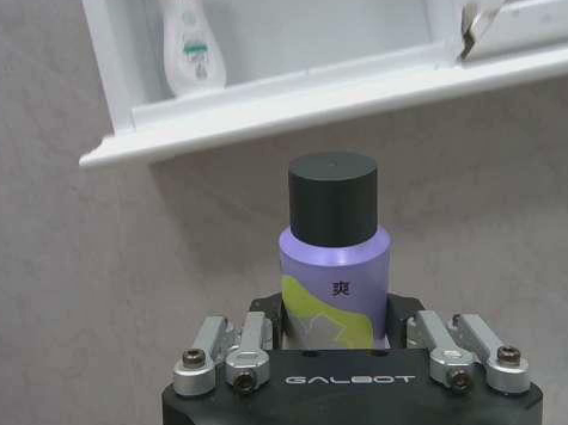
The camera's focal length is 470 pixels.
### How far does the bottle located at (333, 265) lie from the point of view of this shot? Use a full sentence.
From where the picture was taken, the bottle located at (333, 265) is about 17.5 cm away.

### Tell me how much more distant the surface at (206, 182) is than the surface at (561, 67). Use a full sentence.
The range offset of the surface at (206, 182) beyond the surface at (561, 67) is 15.9 cm.

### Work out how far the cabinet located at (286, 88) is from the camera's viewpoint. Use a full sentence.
The cabinet located at (286, 88) is at a depth of 36.0 cm.

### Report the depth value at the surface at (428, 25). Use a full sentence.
In this image, the depth of the surface at (428, 25) is roughly 43.2 cm.

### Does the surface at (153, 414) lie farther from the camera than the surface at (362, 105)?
yes

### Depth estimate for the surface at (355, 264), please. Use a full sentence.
The range from the camera to the surface at (355, 264) is 17.6 cm.

